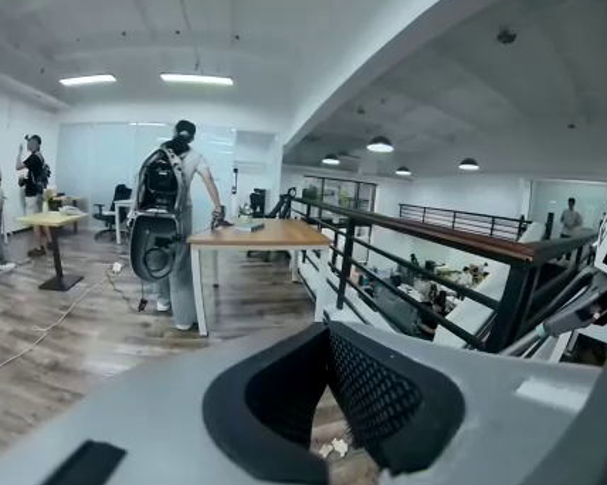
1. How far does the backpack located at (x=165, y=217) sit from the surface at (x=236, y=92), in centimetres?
roughly 389.7 cm
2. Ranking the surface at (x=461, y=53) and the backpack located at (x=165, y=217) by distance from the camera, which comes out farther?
It would be the surface at (x=461, y=53).
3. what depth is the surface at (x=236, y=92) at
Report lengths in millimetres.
Close to 3804 mm.
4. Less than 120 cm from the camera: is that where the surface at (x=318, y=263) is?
no
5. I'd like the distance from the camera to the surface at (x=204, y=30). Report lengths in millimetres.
Its depth is about 2346 mm.
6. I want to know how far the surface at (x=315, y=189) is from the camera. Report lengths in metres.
The depth is 7.406 m.
